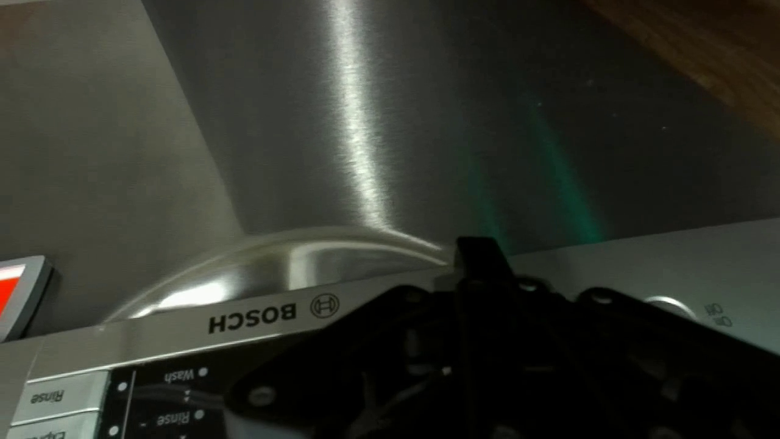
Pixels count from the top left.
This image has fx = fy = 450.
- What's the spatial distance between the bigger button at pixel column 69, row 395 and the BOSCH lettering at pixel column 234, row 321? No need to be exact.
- 60 mm
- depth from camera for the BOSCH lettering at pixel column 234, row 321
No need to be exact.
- 176 mm
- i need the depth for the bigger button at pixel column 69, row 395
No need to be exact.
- 159 mm
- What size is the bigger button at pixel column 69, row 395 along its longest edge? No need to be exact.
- 30 mm
